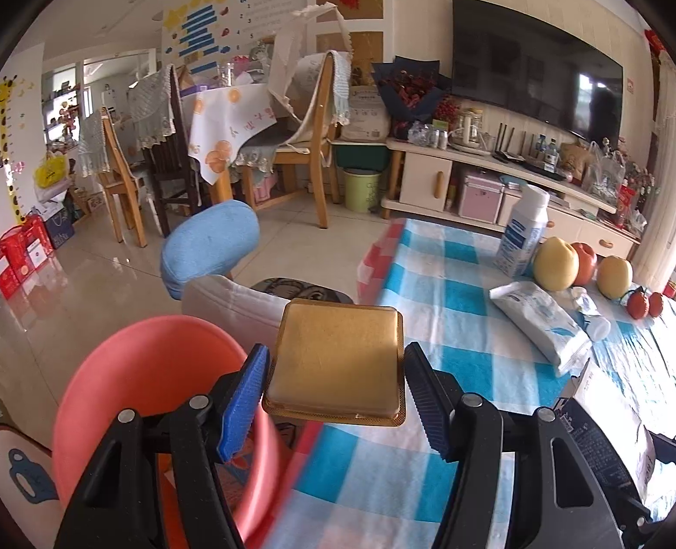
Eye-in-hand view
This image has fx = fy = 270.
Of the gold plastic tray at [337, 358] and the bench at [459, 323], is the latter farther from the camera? Yes
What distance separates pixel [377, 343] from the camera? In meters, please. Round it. 0.12m
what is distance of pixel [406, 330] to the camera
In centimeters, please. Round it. 26cm
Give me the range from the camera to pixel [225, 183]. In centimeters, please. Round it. 112cm
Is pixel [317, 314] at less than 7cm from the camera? No
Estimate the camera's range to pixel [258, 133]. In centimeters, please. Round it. 119cm
